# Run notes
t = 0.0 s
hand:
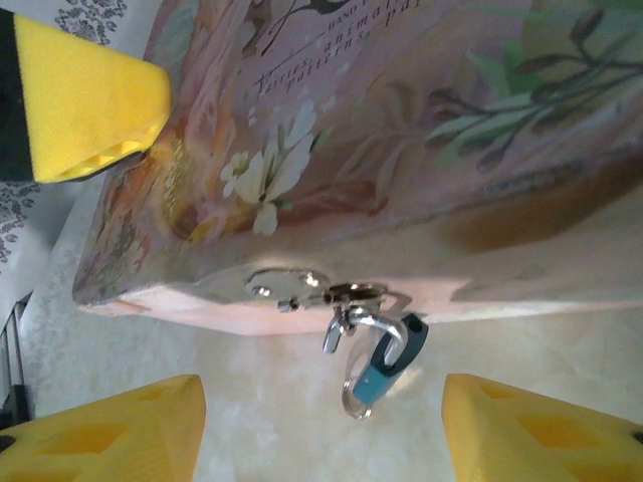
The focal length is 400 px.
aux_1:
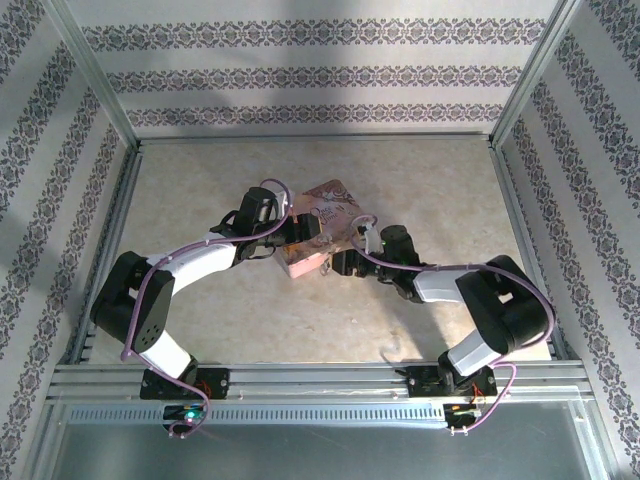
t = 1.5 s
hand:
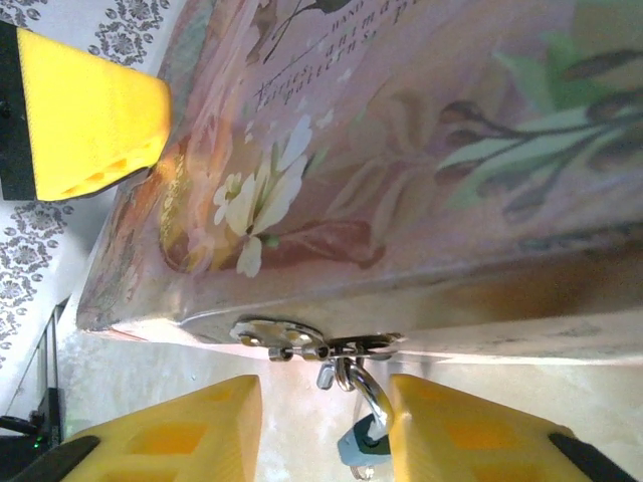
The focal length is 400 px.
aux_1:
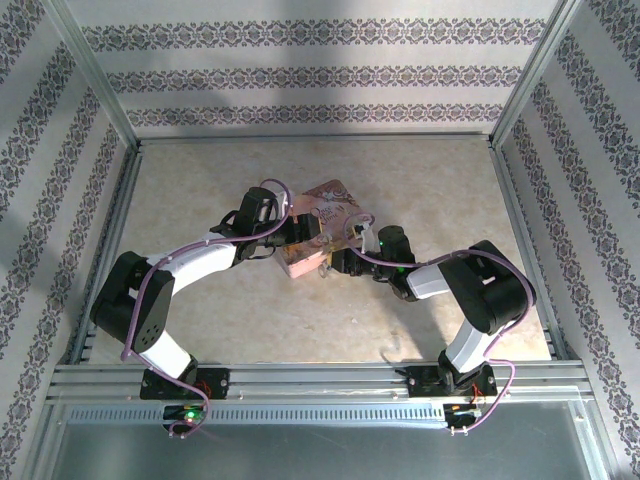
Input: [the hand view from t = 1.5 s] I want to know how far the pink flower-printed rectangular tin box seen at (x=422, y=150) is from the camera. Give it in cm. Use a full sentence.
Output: The distance between the lens and the pink flower-printed rectangular tin box seen at (x=422, y=150) is 4.9cm.
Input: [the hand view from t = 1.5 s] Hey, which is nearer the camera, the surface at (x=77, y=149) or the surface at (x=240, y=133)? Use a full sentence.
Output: Comparing the surface at (x=77, y=149) with the surface at (x=240, y=133), the nearer to the camera is the surface at (x=240, y=133).
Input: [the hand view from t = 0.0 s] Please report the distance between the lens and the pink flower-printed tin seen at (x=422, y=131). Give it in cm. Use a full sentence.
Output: The camera is separated from the pink flower-printed tin seen at (x=422, y=131) by 6.3cm.
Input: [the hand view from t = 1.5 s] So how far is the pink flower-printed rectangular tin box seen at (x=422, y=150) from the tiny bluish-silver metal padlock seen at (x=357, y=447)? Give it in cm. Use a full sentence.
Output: The 3D distance between the pink flower-printed rectangular tin box seen at (x=422, y=150) and the tiny bluish-silver metal padlock seen at (x=357, y=447) comes to 7.4cm.
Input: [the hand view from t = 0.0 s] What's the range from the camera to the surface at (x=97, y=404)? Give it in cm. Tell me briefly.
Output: The surface at (x=97, y=404) appears at a camera distance of 7.6cm.
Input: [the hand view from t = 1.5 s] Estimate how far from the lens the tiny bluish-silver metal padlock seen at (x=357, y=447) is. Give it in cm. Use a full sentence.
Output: Relative to the camera, the tiny bluish-silver metal padlock seen at (x=357, y=447) sits at a depth of 9.3cm.
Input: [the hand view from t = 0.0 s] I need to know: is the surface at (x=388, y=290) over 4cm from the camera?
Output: Yes.
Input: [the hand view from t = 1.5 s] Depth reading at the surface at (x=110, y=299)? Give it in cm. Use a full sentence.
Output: The camera sees the surface at (x=110, y=299) at a depth of 12.8cm.
